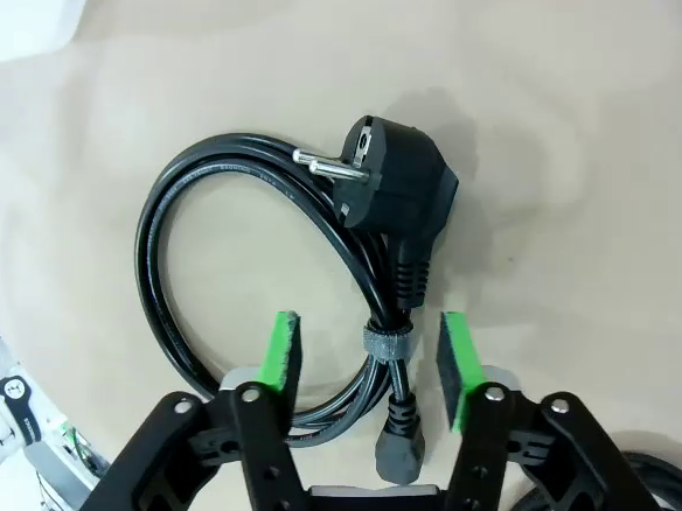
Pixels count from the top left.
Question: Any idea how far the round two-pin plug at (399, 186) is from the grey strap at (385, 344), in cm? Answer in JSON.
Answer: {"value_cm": 6.1}

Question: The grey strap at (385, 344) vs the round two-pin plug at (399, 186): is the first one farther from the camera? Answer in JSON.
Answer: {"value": true}

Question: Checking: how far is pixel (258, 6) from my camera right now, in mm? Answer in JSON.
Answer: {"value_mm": 155}

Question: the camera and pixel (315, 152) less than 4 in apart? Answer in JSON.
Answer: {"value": false}

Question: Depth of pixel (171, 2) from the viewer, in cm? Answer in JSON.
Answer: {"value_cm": 17.0}

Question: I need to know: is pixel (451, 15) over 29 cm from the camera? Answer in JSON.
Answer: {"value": false}

